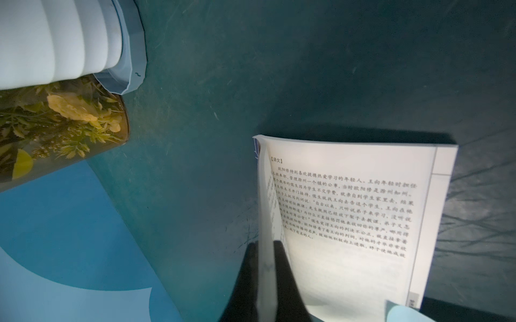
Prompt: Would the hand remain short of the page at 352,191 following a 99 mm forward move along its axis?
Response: no

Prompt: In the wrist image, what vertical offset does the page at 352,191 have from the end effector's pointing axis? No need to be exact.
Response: up 6 mm

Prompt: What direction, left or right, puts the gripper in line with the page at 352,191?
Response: right

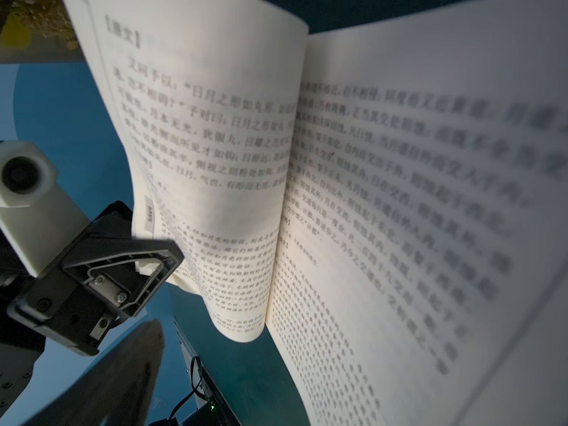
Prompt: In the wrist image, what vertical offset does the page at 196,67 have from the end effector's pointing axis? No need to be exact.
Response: up 90 mm

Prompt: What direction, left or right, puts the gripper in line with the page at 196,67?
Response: left

